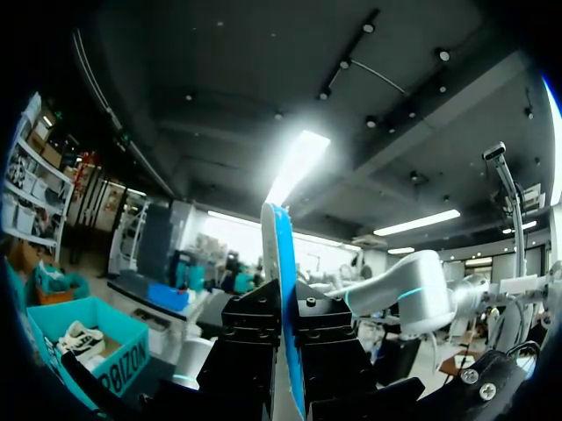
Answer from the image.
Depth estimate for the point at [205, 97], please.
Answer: Somewhere near 5.8 ft.
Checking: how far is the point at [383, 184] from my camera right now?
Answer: The point at [383, 184] sits about 8.1 ft away.
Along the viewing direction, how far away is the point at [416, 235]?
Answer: 12.8 ft.
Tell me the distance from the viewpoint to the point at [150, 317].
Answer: About 3.6 ft from the camera.
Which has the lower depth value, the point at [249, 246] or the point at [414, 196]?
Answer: The point at [414, 196] is nearer the lens.
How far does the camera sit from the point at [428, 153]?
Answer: It's 5.9 ft away.
